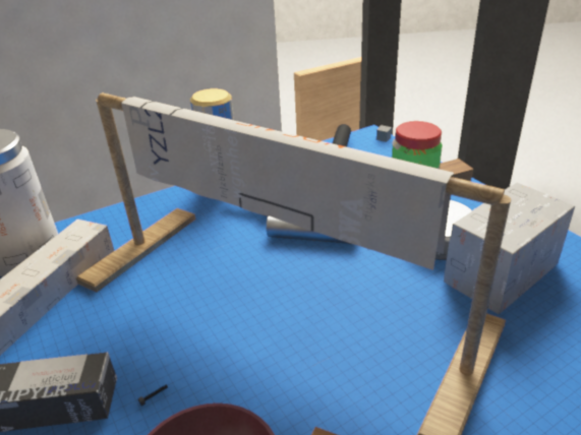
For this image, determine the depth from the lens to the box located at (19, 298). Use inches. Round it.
21
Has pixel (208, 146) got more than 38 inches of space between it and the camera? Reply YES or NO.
NO
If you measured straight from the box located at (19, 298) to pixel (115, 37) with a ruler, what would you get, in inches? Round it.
24
